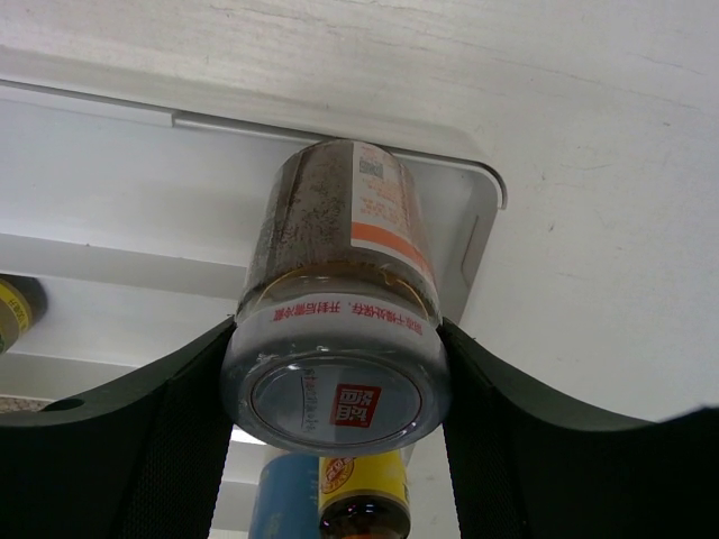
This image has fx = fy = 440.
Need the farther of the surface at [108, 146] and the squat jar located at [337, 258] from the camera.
The surface at [108, 146].
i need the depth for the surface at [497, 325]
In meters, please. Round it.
0.26m.
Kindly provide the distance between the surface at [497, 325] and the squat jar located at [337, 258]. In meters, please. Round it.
0.17m.
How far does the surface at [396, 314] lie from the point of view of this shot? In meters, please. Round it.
0.10m.
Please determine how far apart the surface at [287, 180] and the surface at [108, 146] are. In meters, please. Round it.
0.10m.
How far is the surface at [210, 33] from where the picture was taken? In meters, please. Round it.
0.18m.
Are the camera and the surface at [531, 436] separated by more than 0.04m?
Yes.
